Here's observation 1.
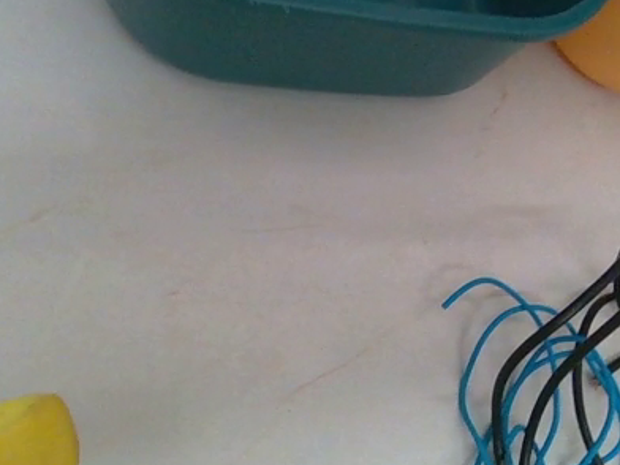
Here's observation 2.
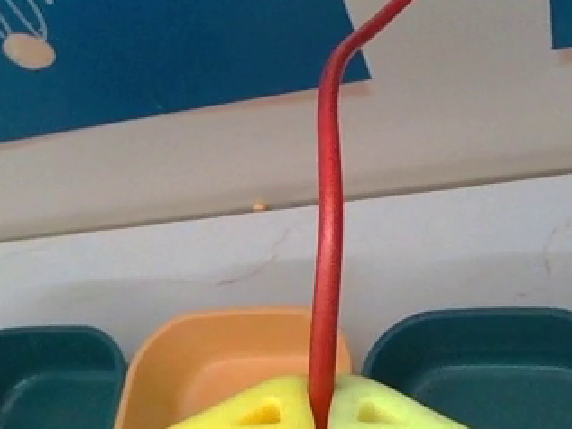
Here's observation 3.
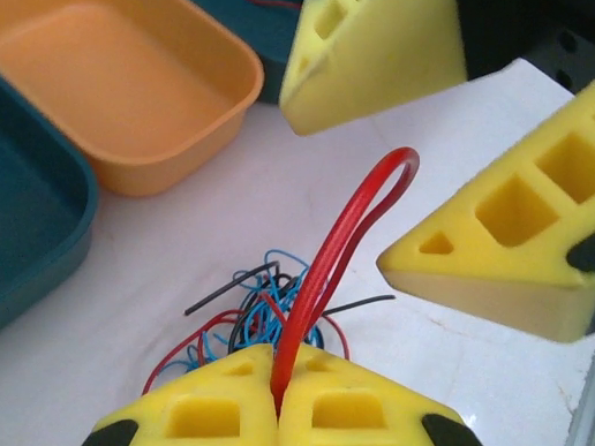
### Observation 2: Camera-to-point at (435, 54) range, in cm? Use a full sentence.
As far as I can tell, the point at (435, 54) is 47.0 centimetres from the camera.

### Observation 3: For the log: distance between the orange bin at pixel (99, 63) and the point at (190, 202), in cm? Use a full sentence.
Taking depth into account, the orange bin at pixel (99, 63) and the point at (190, 202) are 16.6 centimetres apart.

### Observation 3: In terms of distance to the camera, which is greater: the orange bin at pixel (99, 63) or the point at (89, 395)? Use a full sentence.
Of the two, the orange bin at pixel (99, 63) and the point at (89, 395), the farther is the orange bin at pixel (99, 63).

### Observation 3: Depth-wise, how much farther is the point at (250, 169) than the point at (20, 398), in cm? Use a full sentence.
The point at (250, 169) is more remote from the camera than the point at (20, 398) by 12.2 centimetres.

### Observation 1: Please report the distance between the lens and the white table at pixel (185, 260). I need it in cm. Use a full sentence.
In camera coordinates, the white table at pixel (185, 260) has a depth of 18.5 centimetres.

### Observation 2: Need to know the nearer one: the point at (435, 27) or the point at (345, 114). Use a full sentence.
Between the point at (435, 27) and the point at (345, 114), the one more in the foreground is the point at (435, 27).

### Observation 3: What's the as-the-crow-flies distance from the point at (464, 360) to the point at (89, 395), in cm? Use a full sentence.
The segment joining the point at (464, 360) and the point at (89, 395) has a length of 26.6 centimetres.

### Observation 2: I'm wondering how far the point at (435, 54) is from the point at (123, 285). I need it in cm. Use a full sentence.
As the crow flies, the point at (123, 285) to the point at (435, 54) is 34.1 centimetres.

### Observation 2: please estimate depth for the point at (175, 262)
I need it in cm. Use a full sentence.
The point at (175, 262) sits 63.2 centimetres from the camera.

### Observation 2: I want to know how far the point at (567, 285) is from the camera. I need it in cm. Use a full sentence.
Relative to the camera, the point at (567, 285) sits at a depth of 50.3 centimetres.

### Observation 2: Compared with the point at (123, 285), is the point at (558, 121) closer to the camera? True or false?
true

